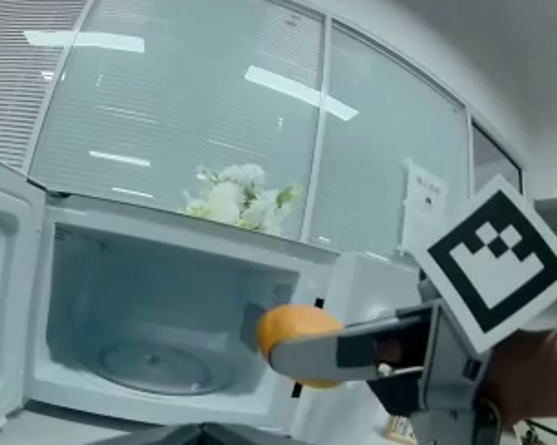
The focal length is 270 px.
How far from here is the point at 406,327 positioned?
14.8 cm

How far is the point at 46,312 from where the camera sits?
219 mm

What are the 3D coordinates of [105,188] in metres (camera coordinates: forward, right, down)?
(0.855, -0.591, -0.146)

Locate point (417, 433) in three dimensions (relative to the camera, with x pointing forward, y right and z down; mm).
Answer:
(140, 96, 122)

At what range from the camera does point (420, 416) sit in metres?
0.14

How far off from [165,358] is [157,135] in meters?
0.85

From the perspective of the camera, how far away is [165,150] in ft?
3.16

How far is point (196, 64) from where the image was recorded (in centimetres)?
107.7

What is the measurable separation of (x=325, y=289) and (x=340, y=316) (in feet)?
0.13

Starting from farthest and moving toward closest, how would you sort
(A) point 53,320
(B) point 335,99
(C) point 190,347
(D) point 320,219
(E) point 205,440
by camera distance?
(B) point 335,99, (D) point 320,219, (C) point 190,347, (A) point 53,320, (E) point 205,440

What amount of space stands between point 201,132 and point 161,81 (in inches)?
10.65

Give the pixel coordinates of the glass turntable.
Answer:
(145,365)

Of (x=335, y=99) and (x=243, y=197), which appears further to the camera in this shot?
(x=335, y=99)

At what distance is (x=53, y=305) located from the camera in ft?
0.81

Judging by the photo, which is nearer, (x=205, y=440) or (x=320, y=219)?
(x=205, y=440)

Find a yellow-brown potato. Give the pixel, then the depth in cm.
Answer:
[294,323], 20.9 cm

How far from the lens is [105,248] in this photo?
0.45 m

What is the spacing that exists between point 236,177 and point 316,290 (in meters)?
0.20

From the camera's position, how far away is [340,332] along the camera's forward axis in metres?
0.16
